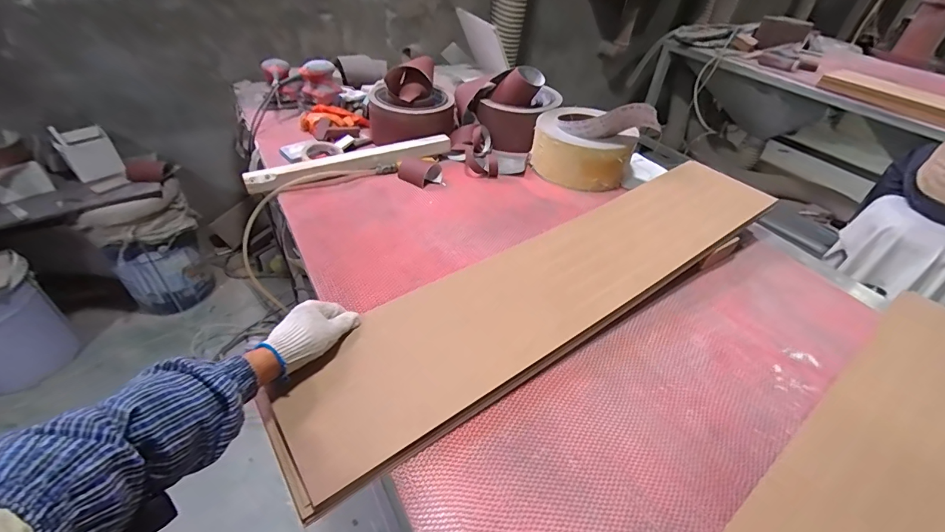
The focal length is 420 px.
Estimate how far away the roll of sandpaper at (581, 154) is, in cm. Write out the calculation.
Opposite edges: (532, 144), (637, 144)
Real size ≈ 26.7 cm
Apparent size = 637 − 532 = 105 px
Depth = focal length × real size / apparent size = 420 × 26.7 / 105 = 106.8 cm
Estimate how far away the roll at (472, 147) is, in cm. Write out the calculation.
Opposite edges: (478, 123), (478, 175)
Real size ≈ 13.4 cm
Apparent size = 175 − 123 = 52 px
Depth = focal length × real size / apparent size = 420 × 13.4 / 52 = 108.2 cm
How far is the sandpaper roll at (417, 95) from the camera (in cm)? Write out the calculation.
Opposite edges: (413, 58), (413, 139)
Real size ≈ 22.4 cm
Apparent size = 139 − 58 = 81 px
Depth = focal length × real size / apparent size = 420 × 22.4 / 81 = 116.1 cm
